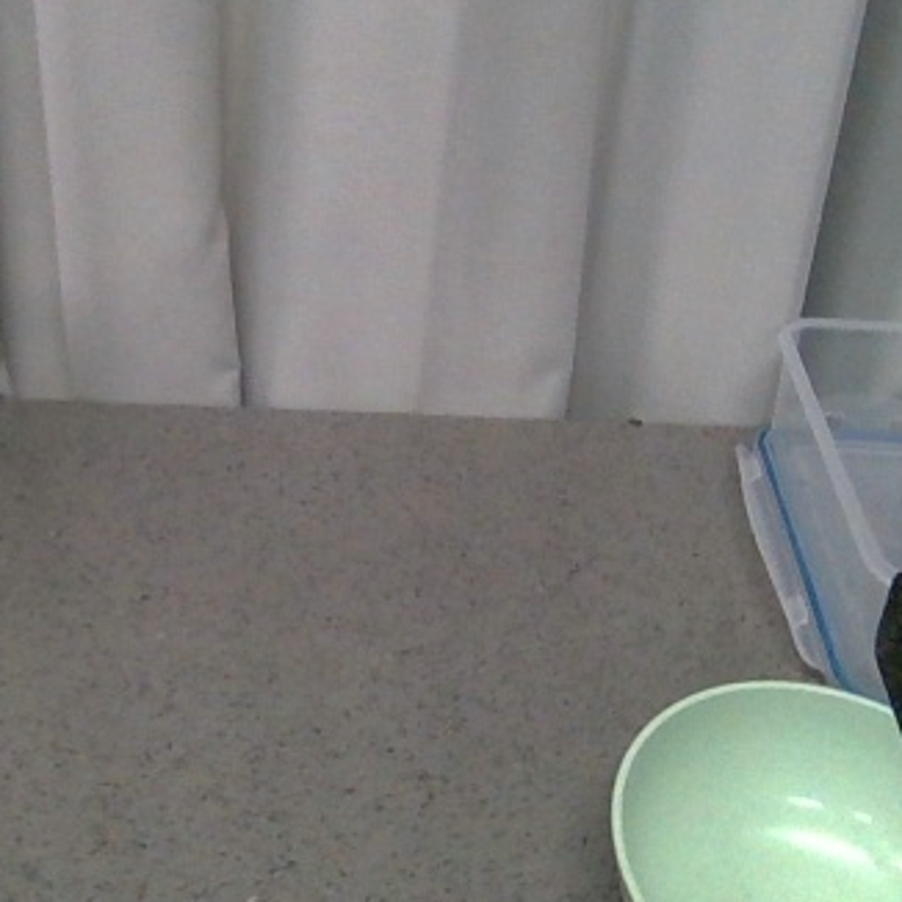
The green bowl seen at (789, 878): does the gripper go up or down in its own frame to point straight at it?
Down.
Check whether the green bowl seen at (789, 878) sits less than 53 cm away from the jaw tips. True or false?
True.
